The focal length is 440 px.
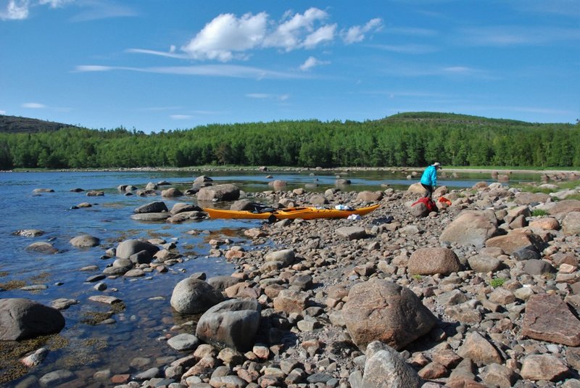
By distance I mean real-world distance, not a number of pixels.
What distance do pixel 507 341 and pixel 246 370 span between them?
400 cm

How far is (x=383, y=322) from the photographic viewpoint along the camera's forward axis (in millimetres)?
6922

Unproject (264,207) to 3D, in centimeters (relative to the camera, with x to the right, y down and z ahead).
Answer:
(-142, 72, 2453)

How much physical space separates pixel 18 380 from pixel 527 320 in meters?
7.98

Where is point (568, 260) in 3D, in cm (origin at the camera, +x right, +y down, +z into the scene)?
(582, 139, 927)

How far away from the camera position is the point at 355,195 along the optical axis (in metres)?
35.8

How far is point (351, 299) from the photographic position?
753 centimetres

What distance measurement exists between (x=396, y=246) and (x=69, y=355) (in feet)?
29.7

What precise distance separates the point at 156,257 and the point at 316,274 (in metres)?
5.98

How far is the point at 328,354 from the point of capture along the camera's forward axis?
7.11 metres

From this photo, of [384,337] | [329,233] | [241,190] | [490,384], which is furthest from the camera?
[241,190]

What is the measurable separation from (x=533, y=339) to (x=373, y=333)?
7.70 ft

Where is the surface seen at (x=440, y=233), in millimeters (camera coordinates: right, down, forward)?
(4991, 1299, 14719)

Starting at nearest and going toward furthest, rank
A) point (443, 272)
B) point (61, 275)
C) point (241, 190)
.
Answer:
point (443, 272) → point (61, 275) → point (241, 190)

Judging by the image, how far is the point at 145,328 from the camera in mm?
8961

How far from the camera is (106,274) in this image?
12922mm

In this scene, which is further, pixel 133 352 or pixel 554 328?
pixel 133 352

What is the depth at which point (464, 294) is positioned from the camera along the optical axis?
8406 millimetres

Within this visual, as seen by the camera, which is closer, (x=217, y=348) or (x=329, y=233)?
(x=217, y=348)

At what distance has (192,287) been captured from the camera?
984cm

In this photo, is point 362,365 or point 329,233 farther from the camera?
point 329,233

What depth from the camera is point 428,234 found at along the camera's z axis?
1496 cm

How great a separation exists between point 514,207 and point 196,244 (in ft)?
39.9
